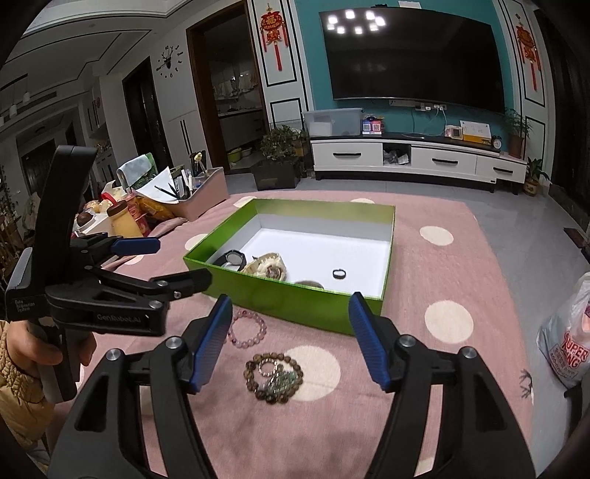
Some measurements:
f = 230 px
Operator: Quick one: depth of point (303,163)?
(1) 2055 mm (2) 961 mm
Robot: (1)
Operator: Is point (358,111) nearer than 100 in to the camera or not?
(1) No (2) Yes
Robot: (2)
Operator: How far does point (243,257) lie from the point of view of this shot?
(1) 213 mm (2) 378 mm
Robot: (2)
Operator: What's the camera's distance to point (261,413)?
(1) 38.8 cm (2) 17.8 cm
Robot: (2)
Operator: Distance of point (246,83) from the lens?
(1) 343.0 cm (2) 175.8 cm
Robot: (1)
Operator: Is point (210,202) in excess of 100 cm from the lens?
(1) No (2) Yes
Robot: (1)
